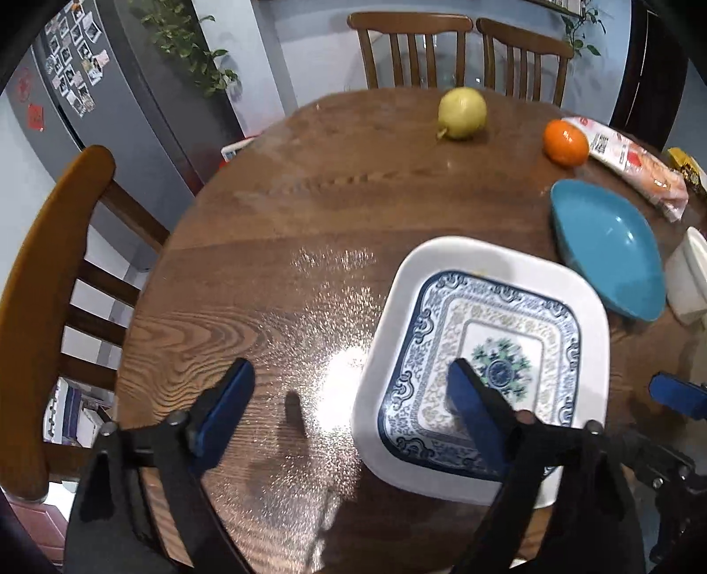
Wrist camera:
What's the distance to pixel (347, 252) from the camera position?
Estimated at 7.7 inches.

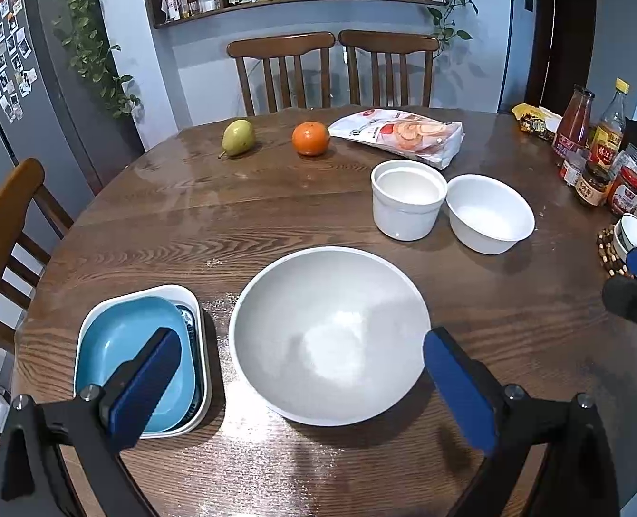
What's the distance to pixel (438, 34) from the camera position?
Estimated at 39.1 inches.

